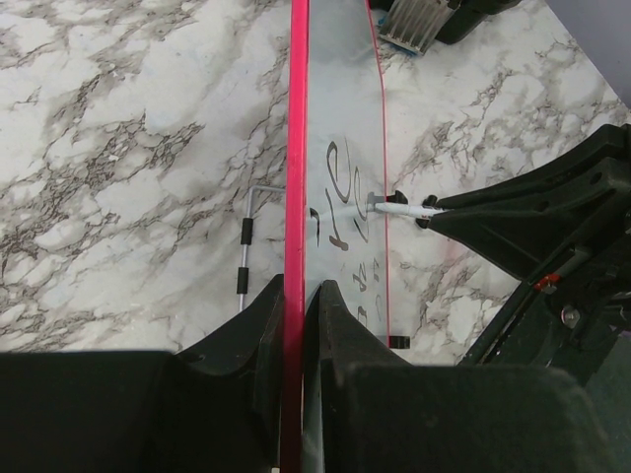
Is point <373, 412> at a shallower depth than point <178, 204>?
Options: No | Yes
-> Yes
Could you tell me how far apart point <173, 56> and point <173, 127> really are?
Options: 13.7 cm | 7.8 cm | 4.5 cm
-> 7.8 cm
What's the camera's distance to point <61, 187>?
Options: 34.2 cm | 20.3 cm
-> 34.2 cm
